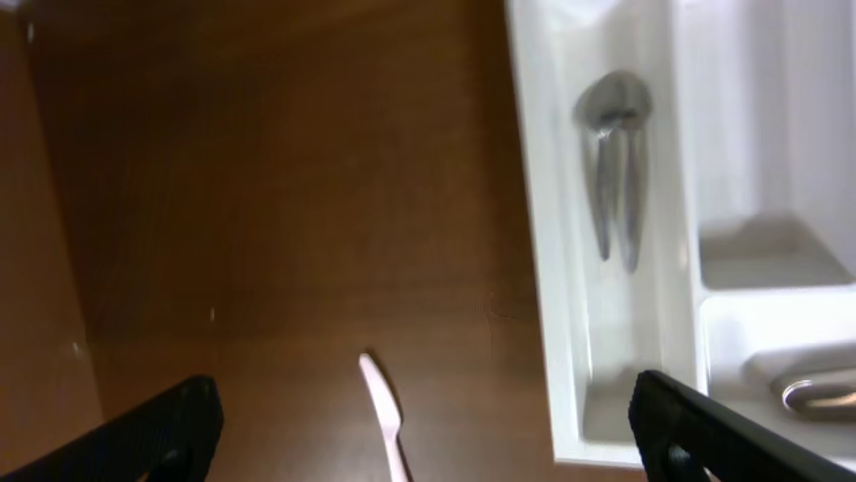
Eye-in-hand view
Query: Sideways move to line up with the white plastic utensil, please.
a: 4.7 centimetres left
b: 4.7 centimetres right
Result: a
